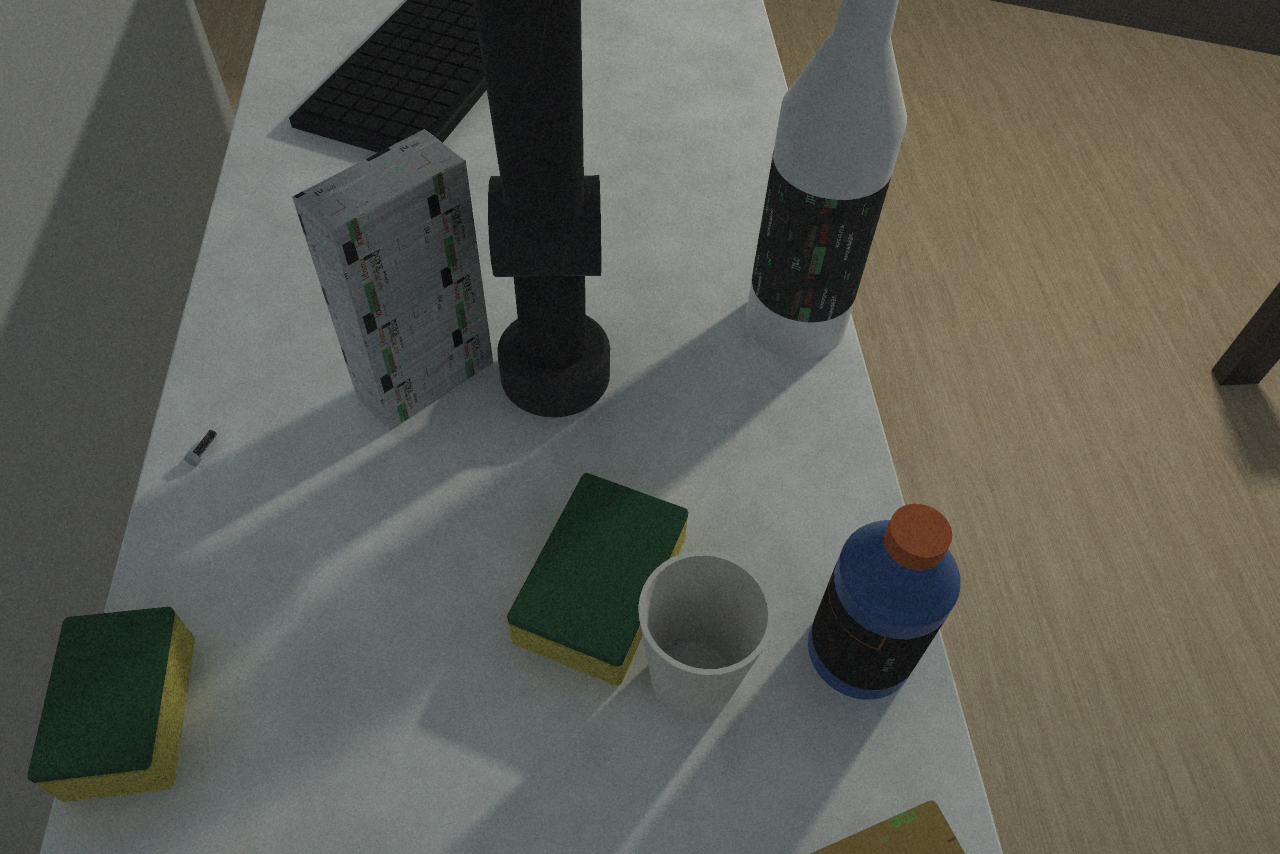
**Quick one: depth of the box located at 401,274?**
585mm.

**The spot at 734,684 closer than 1000mm to the lens? Write 1 for yes and 0 for no.**
1

**Identify whichever of the sponge located at 596,577 and the bottle located at 885,603 lies farther from the camera.**
The sponge.

**which of the spot at 331,288 and the spot at 958,535 does the camera see from farther away**
The spot at 958,535.

**Can you estimate how far the sponge located at 596,577 is from the box located at 401,274?**
213mm.

